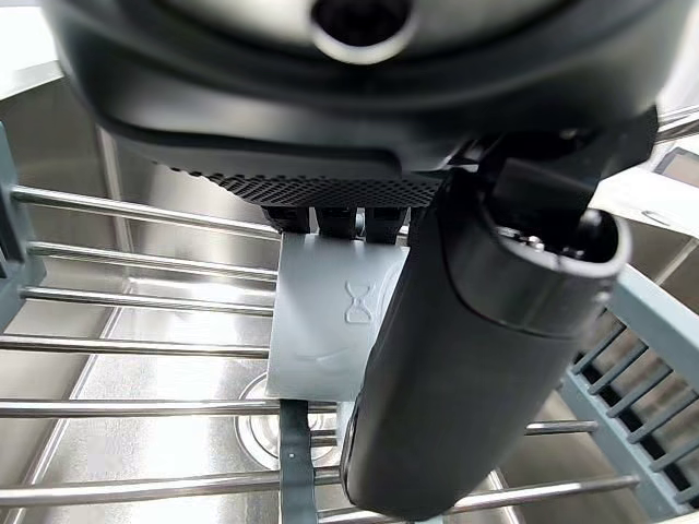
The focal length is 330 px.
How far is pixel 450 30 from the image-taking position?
43mm

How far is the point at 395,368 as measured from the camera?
0.073 m

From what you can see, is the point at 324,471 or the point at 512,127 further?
the point at 324,471

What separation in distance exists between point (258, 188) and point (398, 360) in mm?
55

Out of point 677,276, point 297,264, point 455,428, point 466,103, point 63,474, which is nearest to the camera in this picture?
point 466,103

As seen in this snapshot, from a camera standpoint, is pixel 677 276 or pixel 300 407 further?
pixel 677 276

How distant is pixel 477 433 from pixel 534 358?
0.95 inches

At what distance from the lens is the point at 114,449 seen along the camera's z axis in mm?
265

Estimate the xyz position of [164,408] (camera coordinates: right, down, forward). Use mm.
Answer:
(-77, 51, 128)

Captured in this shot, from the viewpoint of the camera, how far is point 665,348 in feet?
0.593

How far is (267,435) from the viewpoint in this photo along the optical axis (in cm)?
30.9

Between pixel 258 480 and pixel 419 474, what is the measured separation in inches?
2.61

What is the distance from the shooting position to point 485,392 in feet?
0.218

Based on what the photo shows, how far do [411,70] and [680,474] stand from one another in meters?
0.242

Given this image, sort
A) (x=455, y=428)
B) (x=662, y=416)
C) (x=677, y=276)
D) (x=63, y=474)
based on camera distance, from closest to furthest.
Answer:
(x=455, y=428) < (x=662, y=416) < (x=63, y=474) < (x=677, y=276)

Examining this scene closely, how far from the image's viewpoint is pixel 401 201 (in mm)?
84

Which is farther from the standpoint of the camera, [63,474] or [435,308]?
[63,474]

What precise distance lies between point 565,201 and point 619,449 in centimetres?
21.3

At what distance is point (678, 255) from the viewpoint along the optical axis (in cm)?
46.4

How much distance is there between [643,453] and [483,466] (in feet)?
0.576

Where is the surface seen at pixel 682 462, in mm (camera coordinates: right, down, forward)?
(166, 98, 171)

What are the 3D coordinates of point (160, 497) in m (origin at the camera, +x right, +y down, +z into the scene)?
(-0.069, 0.075, 0.113)

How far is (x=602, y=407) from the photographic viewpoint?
8.19 inches
